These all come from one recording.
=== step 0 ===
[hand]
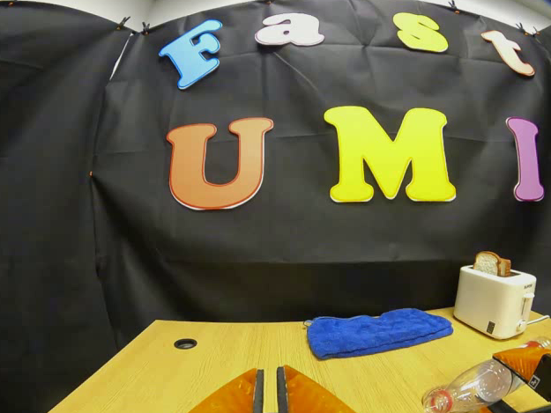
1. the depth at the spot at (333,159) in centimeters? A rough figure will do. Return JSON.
{"value_cm": 72}
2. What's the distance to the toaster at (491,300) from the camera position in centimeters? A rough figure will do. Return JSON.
{"value_cm": 46}
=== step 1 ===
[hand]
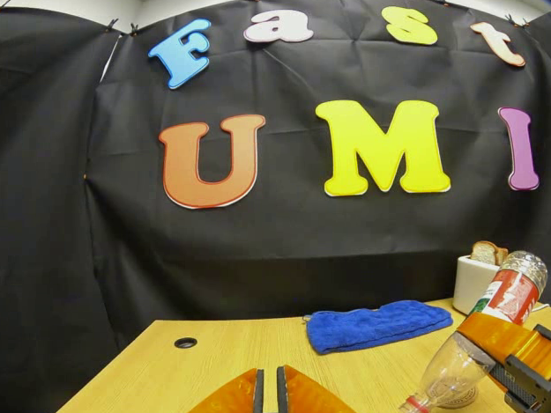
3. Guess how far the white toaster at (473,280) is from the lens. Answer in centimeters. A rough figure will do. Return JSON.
{"value_cm": 54}
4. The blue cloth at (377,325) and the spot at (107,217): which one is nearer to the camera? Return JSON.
{"value": "blue cloth at (377,325)"}
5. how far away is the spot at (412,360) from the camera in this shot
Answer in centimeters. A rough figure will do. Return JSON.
{"value_cm": 40}
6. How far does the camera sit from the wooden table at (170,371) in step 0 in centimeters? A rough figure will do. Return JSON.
{"value_cm": 41}
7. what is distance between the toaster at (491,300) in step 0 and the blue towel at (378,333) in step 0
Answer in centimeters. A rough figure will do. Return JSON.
{"value_cm": 28}
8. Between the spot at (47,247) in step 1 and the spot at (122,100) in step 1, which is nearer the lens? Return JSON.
{"value": "spot at (47,247) in step 1"}
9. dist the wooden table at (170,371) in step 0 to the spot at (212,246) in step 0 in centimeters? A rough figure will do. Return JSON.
{"value_cm": 37}
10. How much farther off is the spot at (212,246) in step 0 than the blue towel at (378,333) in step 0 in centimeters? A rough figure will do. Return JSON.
{"value_cm": 18}
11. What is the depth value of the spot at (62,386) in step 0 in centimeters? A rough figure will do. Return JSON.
{"value_cm": 47}
